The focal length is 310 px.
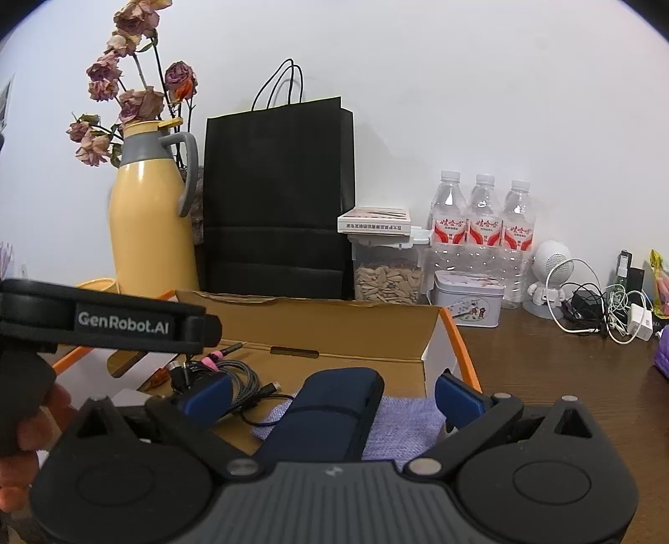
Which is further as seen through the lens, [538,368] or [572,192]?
[572,192]

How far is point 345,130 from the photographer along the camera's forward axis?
1.352ft

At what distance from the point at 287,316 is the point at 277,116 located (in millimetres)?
315

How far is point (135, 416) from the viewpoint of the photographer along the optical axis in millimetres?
74

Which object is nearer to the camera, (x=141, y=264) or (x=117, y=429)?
(x=117, y=429)

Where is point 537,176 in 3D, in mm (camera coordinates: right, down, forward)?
(365, -225, 439)

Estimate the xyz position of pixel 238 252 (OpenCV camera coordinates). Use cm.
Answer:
(-16.2, -8.2, 50.3)

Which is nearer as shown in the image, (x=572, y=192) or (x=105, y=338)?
(x=105, y=338)

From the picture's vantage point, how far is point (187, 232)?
428 millimetres

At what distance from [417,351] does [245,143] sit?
1.337ft

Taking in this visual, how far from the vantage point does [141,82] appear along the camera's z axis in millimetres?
516

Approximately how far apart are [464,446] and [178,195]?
1.518ft

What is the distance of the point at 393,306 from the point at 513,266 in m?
0.290

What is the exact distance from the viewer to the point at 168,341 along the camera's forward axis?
3.84 inches

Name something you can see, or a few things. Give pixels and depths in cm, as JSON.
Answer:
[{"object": "navy pouch", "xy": [330, 414], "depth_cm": 20.1}, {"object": "woven lilac cloth", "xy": [402, 422], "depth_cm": 21.8}]

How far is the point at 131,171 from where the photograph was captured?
35.0 cm

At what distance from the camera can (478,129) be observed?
1.442 feet

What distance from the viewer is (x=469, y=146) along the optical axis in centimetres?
45.6
